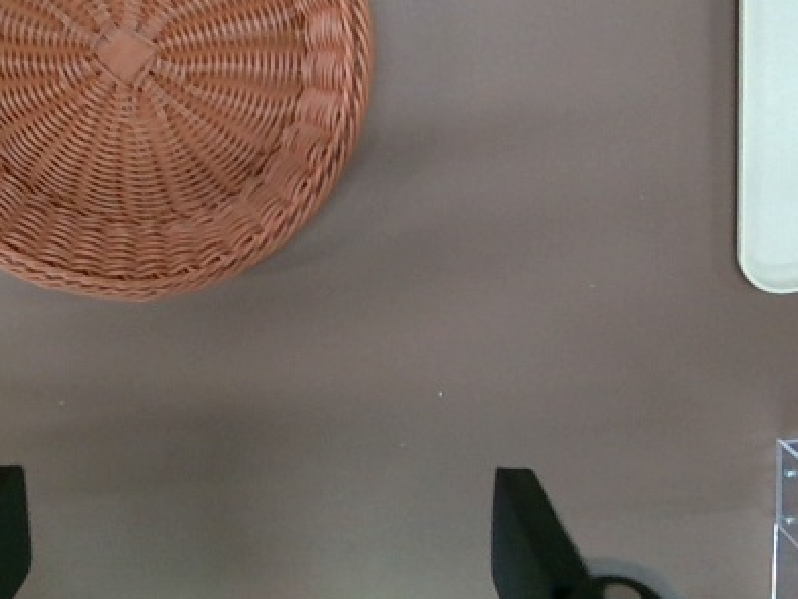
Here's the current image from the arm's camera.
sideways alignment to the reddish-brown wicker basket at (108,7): 11.9 centimeters left
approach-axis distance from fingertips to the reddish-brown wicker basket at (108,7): 34.7 centimeters
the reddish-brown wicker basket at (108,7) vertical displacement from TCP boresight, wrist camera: 13.1 centimeters up
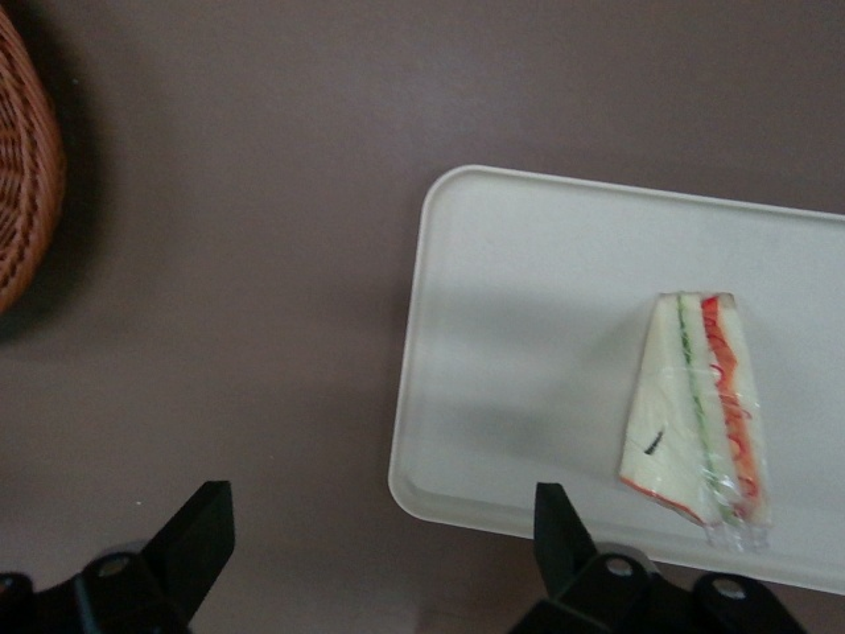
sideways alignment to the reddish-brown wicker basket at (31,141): 22.9 centimeters left
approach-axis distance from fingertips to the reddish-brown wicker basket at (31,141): 17.5 centimeters
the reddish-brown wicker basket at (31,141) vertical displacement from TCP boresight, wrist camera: 13.7 centimeters up
